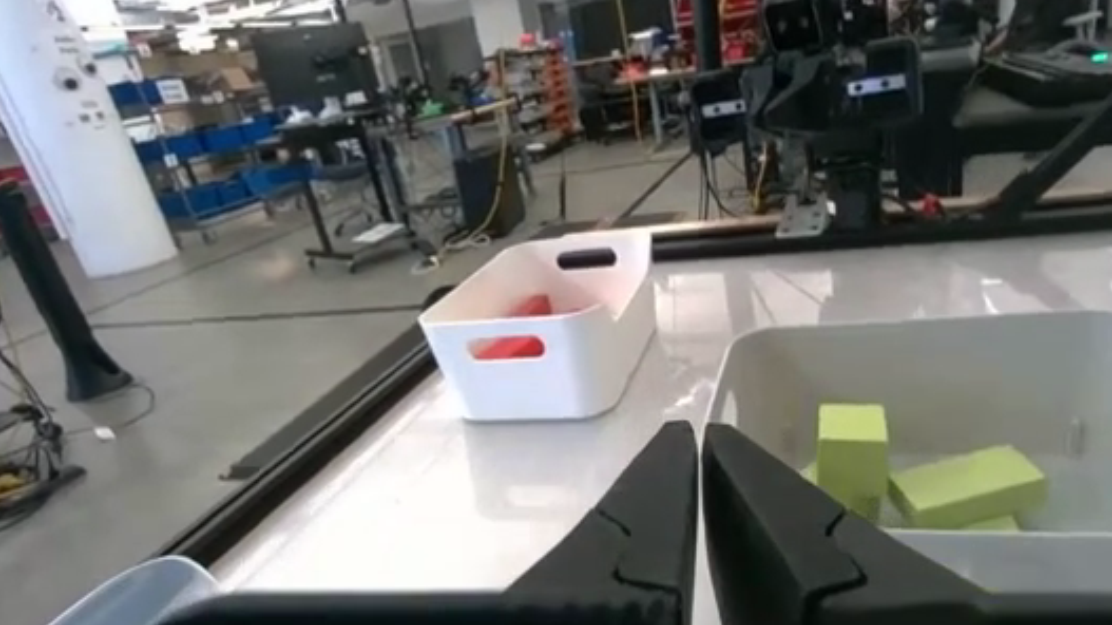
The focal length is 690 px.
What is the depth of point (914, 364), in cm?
36.6
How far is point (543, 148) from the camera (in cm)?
456.5
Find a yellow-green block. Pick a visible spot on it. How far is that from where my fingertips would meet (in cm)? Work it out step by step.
Where the fingertips would meet: at (700, 451), depth: about 11.0 cm
Yellow-green block: at (984, 484), depth: about 28.9 cm
Forward = object depth - fingertip depth = 28.9 - 11.0 = 17.9 cm
Right of the fingertips: about 13.8 cm
Down from the fingertips: about 4.6 cm
Distance = sqrt(forward^2 + right^2 + down^2) = sqrt(17.9^2 + 13.8^2 + 4.6^2) = 23.1 cm
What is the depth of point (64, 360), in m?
3.133
